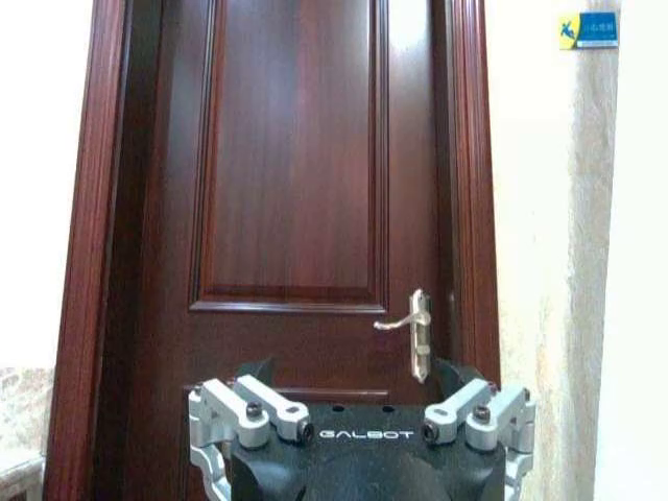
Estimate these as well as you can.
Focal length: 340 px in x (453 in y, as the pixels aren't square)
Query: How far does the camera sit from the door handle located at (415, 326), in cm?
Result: 69.3
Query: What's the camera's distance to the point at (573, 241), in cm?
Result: 62.6
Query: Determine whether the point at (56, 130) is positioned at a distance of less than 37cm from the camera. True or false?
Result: false
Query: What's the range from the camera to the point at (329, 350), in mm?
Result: 698
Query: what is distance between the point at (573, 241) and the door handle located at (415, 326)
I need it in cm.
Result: 31.3
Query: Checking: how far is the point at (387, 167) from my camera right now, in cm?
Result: 75.5
